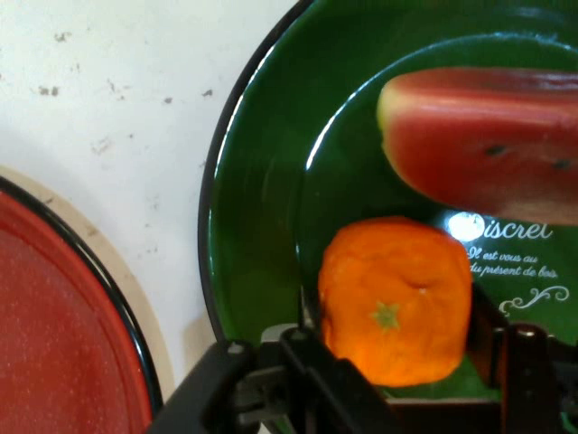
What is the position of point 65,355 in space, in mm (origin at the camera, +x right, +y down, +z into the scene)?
(-99, 62, 244)

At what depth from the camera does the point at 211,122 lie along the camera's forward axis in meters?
0.238

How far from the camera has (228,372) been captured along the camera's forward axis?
0.120m

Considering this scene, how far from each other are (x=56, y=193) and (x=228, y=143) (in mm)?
92

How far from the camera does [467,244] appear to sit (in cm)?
22.3

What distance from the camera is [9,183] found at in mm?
215

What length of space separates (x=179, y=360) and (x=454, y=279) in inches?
5.14

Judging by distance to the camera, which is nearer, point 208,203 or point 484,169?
point 484,169

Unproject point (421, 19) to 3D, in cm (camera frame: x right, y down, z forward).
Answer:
(5.1, -7.6, 21.2)

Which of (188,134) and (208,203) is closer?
(208,203)

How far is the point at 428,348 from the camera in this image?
16.7cm

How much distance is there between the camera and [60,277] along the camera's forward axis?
0.239 m

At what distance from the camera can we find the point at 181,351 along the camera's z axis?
0.241 m

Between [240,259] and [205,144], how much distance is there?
5.6 centimetres

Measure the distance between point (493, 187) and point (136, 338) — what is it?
0.139 metres

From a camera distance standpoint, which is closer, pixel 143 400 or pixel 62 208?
pixel 143 400

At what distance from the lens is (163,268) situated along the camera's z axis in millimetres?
242

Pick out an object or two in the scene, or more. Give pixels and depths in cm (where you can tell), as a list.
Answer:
- green plate (262, 181): 22.1 cm
- mandarin (396, 299)
